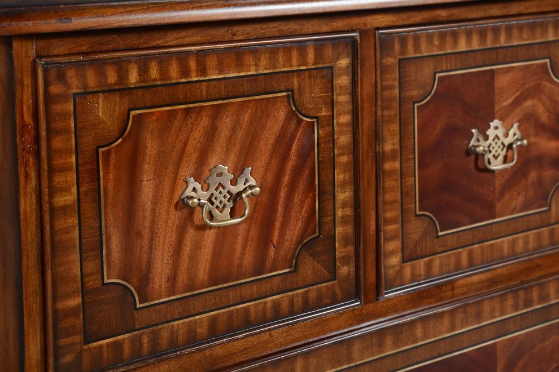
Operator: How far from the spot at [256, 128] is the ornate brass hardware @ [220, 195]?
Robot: roughly 0.09 m
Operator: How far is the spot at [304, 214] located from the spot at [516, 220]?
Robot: roughly 0.34 m
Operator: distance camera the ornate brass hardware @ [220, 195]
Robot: roughly 1.51 m
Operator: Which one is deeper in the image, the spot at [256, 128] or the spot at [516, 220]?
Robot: the spot at [516, 220]
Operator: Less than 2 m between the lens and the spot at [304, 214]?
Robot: yes
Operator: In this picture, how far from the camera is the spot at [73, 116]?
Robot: roughly 1.41 m
